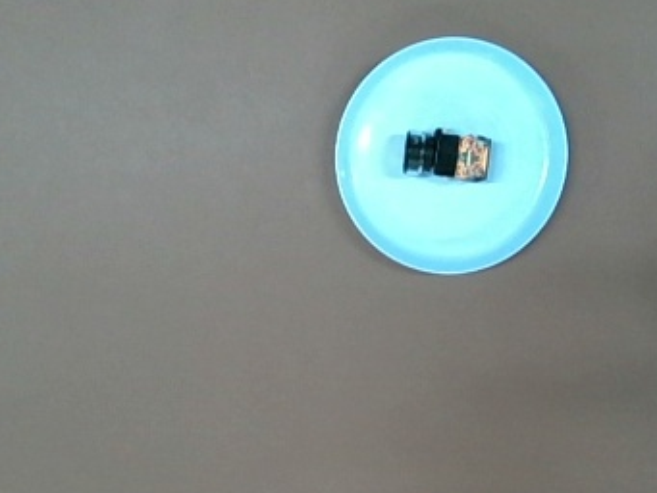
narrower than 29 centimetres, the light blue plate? Yes
